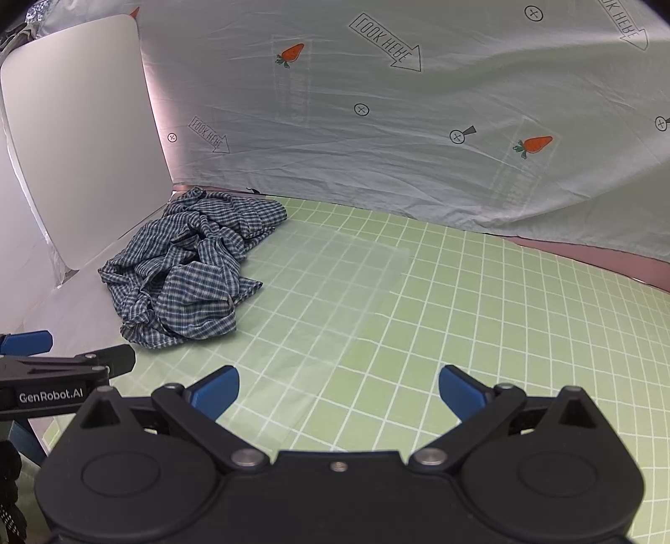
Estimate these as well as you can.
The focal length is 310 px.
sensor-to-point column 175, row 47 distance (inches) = 19.3
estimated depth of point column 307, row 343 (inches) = 15.1
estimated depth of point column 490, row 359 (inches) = 13.7
